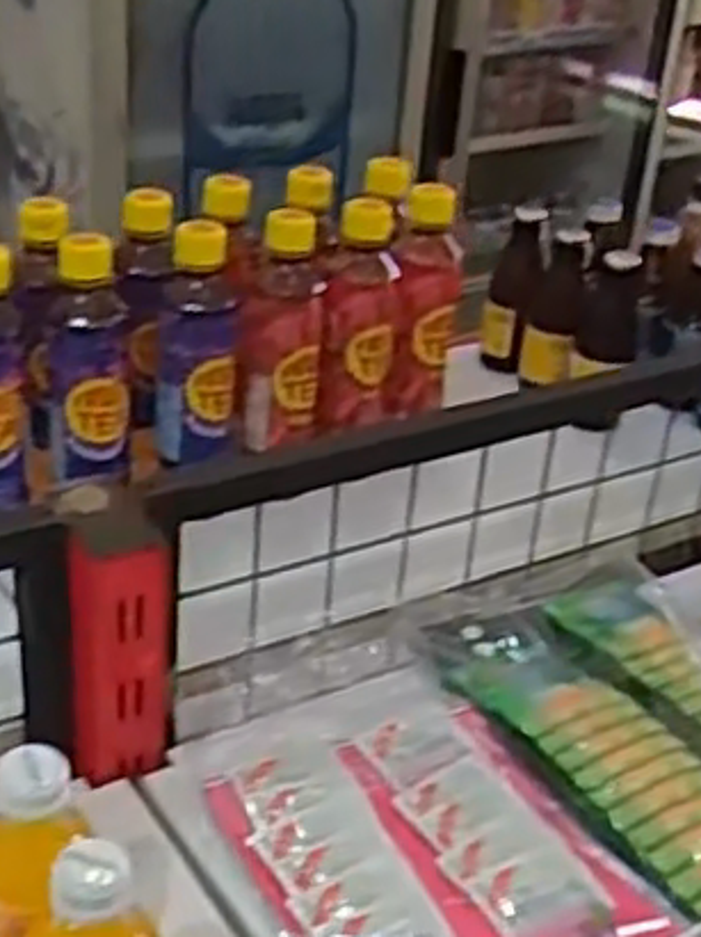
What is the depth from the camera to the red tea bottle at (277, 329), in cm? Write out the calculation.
Opposite edges: (288, 206), (277, 447)
Physical size across the view ~ 16.2 cm
Size in the image = sqrt((288 - 277)**2 + (447 - 206)**2) = 241 px
Focal length ~ 1300 px
Distance = focal length * physical size / size in the image = 1300 * 16.2 / 241 = 87.4 cm
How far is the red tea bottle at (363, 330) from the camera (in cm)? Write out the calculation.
Opposite edges: (368, 197), (353, 428)
Physical size across the view ~ 16.2 cm
Size in the image = sqrt((368 - 353)**2 + (428 - 197)**2) = 231 px
Distance = focal length * physical size / size in the image = 1300 * 16.2 / 231 = 91.2 cm
